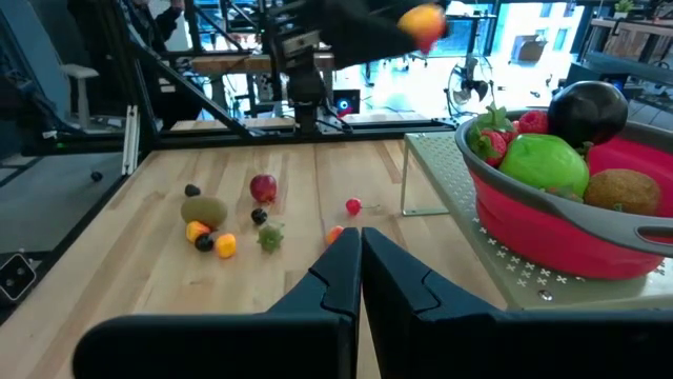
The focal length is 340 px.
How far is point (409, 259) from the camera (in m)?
0.081
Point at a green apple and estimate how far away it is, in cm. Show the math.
Location: (543, 162)
Edge pixels: (509, 146), (588, 180)
Size in pixels = √((588 − 509)² + (180 − 146)²) = 86 px
Real size ≈ 6.2 cm
Depth = focal length × real size ÷ size in pixels = 340 × 6.2 ÷ 86 = 24.5 cm
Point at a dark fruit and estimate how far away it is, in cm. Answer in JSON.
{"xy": [258, 215], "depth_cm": 53.2}
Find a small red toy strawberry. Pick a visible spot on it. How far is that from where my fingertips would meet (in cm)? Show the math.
Where the fingertips would meet: pixel (368, 247), depth ≈ 10.9 cm
Small red toy strawberry: pixel (533, 124), depth ≈ 28.8 cm
Forward = object depth − fingertip depth = 28.8 − 10.9 = 17.9 cm
Right of the fingertips ≈ 15.8 cm
Down from the fingertips ≈ -7.3 cm
Straight-line distance = √(forward² + right² + down²) = √(17.9² + 15.8² + (-7.3)²) = 25.0 cm
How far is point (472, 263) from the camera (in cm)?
46.2
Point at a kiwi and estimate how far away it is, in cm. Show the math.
Location: (204, 210)
Edge pixels: (182, 206), (226, 216)
Size in pixels = √((226 − 182)² + (216 − 206)²) = 45 px
Real size ≈ 6.8 cm
Depth = focal length × real size ÷ size in pixels = 340 × 6.8 ÷ 45 = 51.4 cm
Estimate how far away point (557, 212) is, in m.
0.198
